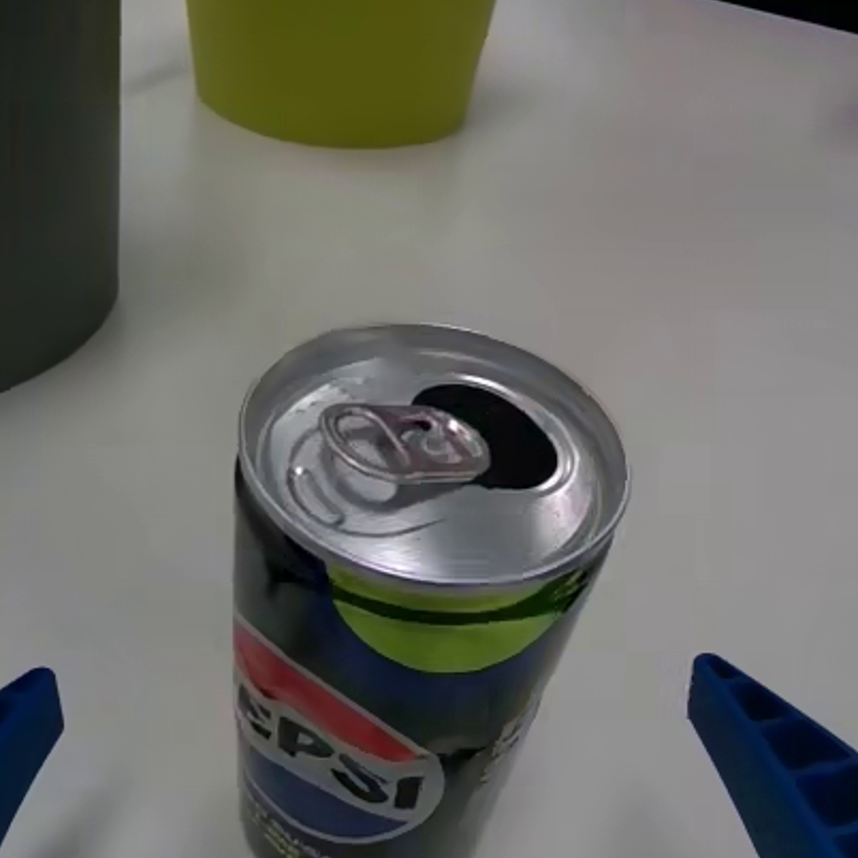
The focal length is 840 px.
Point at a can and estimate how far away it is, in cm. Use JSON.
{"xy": [408, 558], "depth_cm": 9.8}
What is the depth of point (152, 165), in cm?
39.3
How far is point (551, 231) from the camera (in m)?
0.39
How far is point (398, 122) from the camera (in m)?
0.43
